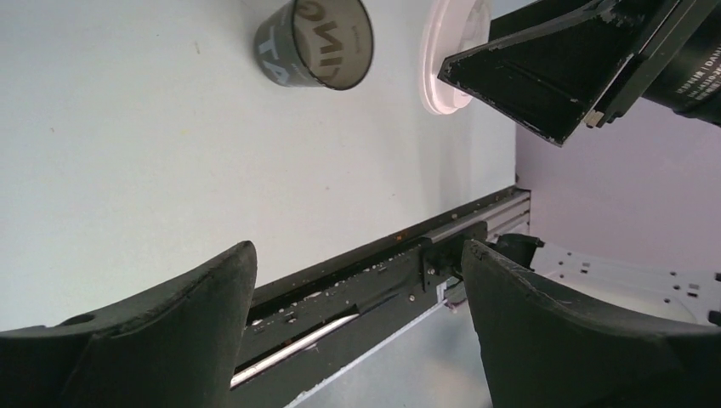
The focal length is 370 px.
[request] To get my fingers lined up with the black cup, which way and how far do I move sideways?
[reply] 4.4 cm to the left
